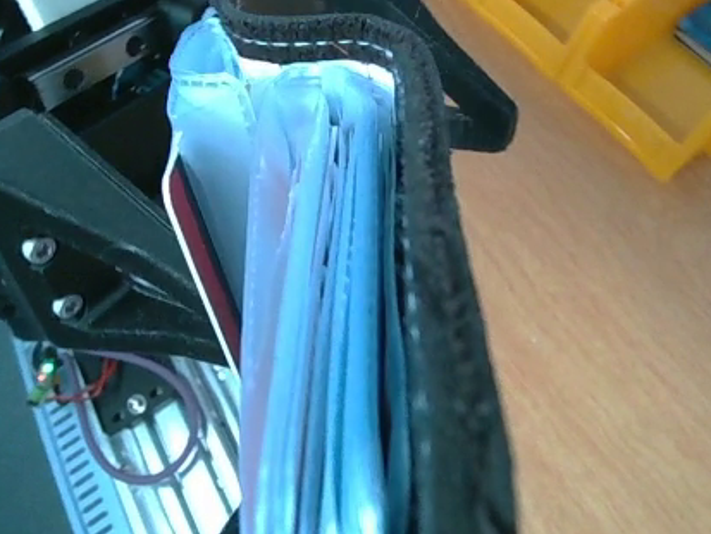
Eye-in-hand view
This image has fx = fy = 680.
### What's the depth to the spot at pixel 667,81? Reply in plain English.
The distance from the camera to the spot at pixel 667,81 is 21.4 inches.

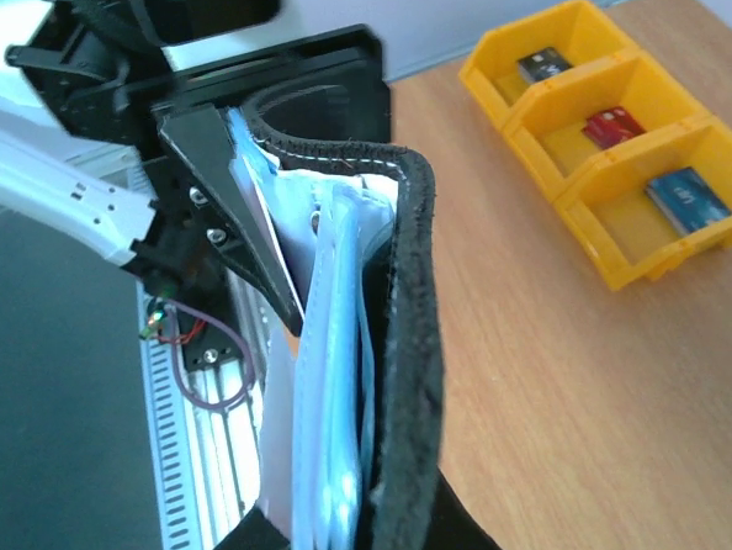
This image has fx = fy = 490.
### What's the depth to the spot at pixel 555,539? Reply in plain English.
The distance from the camera to the spot at pixel 555,539 is 17.0 inches.

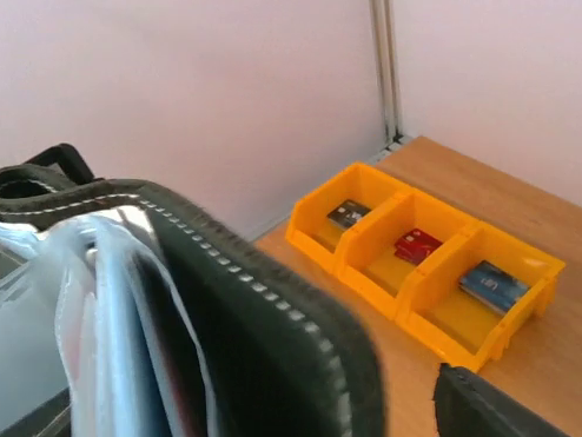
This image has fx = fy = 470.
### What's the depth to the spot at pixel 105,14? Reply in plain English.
The distance from the camera to the spot at pixel 105,14 is 22.9 inches.

